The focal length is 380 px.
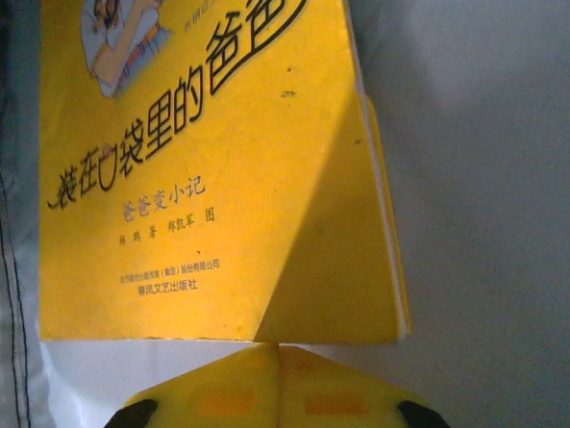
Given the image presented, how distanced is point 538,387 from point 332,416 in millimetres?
55

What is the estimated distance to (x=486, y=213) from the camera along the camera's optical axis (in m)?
0.092

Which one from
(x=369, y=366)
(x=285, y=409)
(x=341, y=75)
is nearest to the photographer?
(x=285, y=409)

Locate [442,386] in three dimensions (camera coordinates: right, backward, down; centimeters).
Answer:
(4.0, -9.6, 4.4)

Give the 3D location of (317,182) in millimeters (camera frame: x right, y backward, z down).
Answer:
(7, -87, -7)

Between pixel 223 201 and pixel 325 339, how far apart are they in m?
0.046

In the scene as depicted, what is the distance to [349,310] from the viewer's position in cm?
8.1

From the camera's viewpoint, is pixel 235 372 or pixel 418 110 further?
pixel 418 110

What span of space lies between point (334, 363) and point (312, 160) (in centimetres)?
4.5

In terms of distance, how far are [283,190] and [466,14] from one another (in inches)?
2.57

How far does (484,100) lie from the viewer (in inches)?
3.68

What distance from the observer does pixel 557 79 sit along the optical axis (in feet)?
0.280

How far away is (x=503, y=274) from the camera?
0.293 feet

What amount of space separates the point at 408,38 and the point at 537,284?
7.1 centimetres

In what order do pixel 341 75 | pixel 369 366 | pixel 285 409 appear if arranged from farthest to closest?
pixel 369 366 > pixel 341 75 > pixel 285 409

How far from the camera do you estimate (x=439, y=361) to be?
0.316 ft

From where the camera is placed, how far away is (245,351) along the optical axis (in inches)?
3.33

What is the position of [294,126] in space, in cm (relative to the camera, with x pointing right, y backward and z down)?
(0.2, -9.1, -2.1)

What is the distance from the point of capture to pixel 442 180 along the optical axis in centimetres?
9.8

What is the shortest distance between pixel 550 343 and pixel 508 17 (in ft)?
0.251

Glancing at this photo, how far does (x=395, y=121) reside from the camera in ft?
0.349

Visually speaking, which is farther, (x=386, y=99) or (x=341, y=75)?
(x=386, y=99)

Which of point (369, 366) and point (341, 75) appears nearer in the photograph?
point (341, 75)
